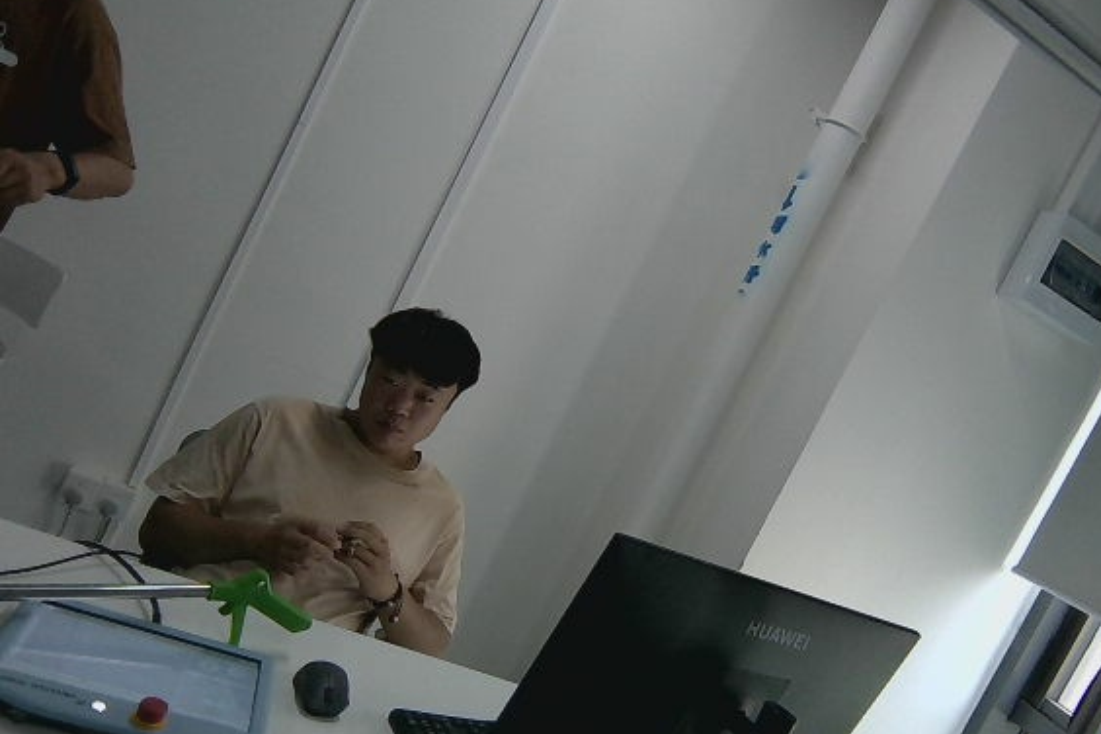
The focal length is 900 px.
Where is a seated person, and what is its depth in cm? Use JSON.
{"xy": [340, 508], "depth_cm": 168.3}
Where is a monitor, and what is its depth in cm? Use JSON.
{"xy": [664, 692], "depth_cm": 96.4}
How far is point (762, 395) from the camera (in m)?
2.51
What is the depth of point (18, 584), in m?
1.03
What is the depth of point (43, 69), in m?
1.50
